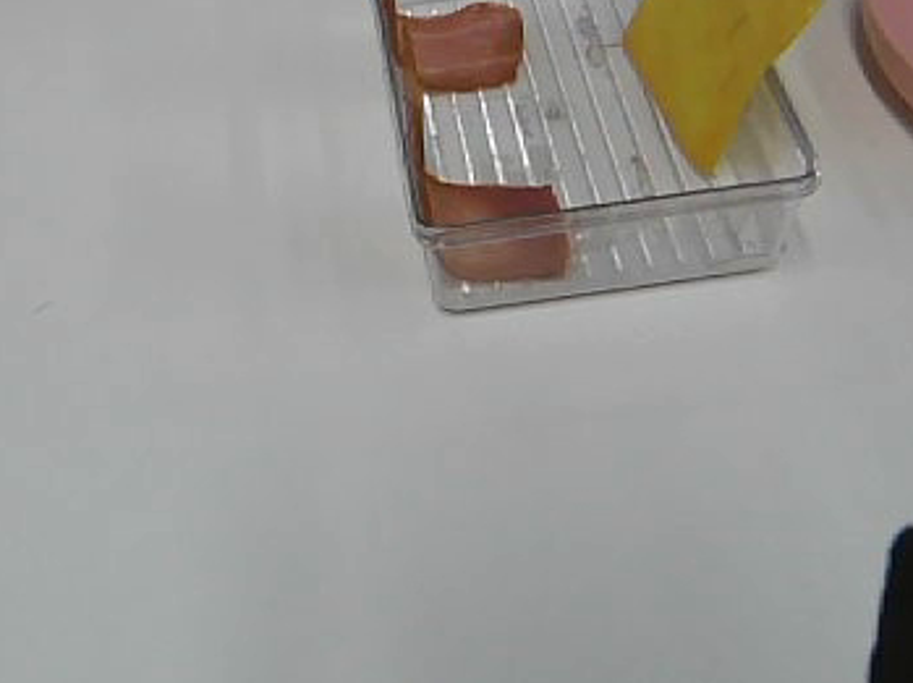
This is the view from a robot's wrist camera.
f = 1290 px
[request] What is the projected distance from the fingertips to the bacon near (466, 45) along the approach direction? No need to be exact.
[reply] Roughly 44 cm ahead of the tips.
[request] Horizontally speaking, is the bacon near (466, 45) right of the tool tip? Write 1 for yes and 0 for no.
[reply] 1
